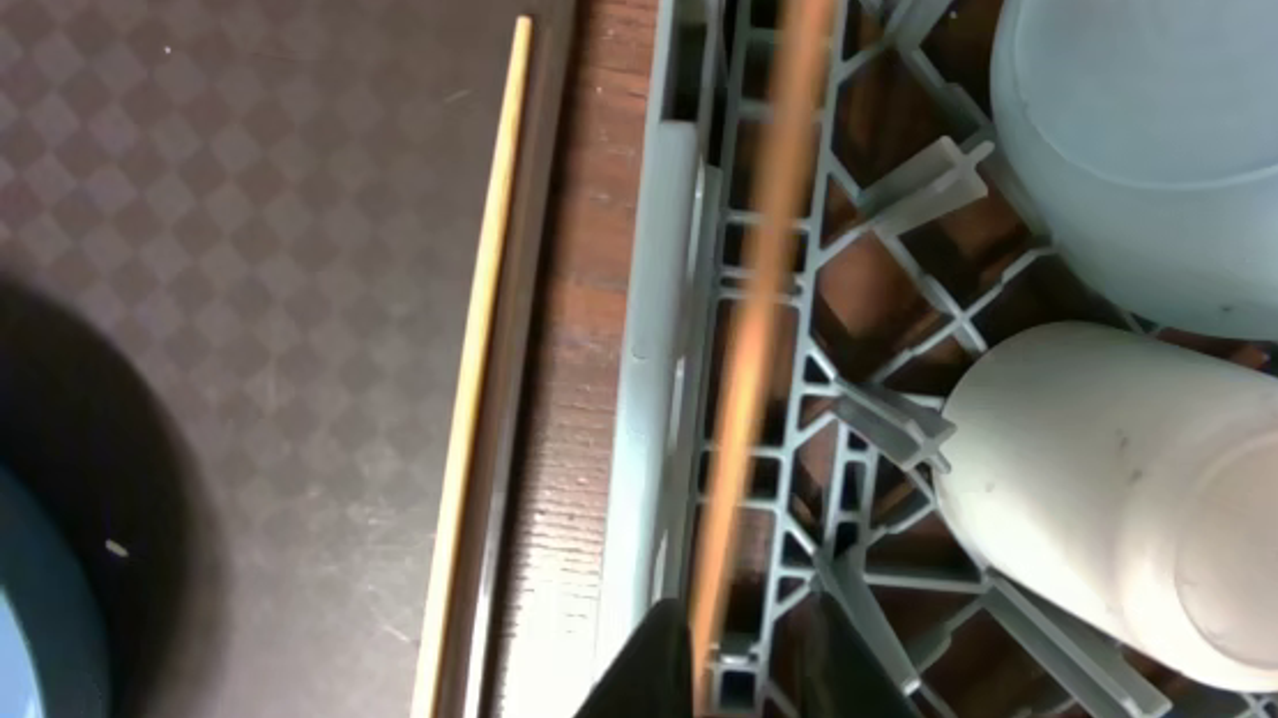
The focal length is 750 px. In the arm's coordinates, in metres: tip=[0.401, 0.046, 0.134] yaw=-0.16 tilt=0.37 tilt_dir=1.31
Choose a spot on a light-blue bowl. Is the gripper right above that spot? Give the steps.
Light-blue bowl: pixel (54, 643)
Going straight down, the gripper lands at: (714, 478)
Gap right in the picture ≈ -0.174 m
Gap up in the picture ≈ -0.039 m
Picture right, in the arm's axes = (cos(yaw), sin(yaw)) = (cos(-0.16), sin(-0.16)) = (0.987, -0.159)
Picture up, in the arm's axes = (-sin(yaw), cos(yaw)) = (0.159, 0.987)
Move = gap right * picture right + gap up * picture up = -0.174 * (0.987, -0.159) + (-0.039) * (0.159, 0.987) = (-0.178, -0.011) m
Goal = tip + move = (0.401, 0.046) + (-0.178, -0.011) = (0.223, 0.035) m
Length of the move = sqrt((-0.178)^2 + (-0.011)^2) = 0.178 m
Lined up (within 0.02 m)? 0.178 >= 0.02, so no
